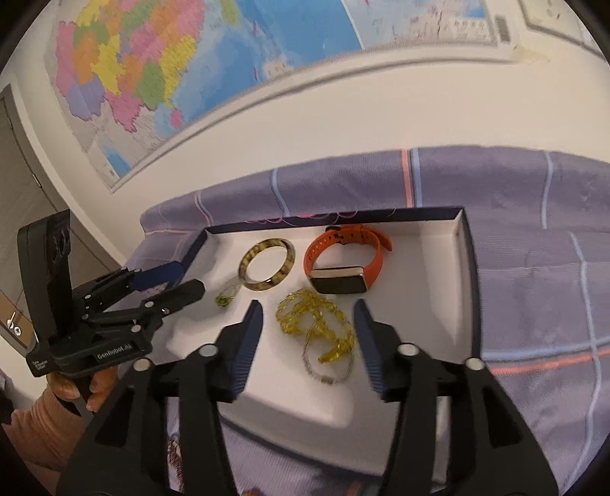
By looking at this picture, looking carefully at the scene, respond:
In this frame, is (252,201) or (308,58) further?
(252,201)

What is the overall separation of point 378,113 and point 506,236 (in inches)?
6.78

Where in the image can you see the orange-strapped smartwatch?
(343, 263)

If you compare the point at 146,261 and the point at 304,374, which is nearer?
the point at 304,374

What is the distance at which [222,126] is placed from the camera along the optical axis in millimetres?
276

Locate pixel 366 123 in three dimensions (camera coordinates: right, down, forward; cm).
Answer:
(6.3, -12.9, 21.8)

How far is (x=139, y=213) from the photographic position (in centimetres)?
58.8

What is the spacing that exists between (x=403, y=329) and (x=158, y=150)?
461 millimetres

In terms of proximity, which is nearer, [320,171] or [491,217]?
[491,217]

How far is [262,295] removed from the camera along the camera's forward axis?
21.7cm

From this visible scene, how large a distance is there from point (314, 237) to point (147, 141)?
378mm

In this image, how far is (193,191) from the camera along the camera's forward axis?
15.51 inches

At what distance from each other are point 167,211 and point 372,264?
0.463 metres

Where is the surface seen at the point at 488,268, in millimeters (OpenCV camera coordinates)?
(144, 18, 144)

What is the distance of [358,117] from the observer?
21.6 centimetres

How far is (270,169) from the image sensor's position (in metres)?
0.305

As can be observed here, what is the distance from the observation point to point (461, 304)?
135 millimetres

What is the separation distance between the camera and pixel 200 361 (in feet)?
0.227
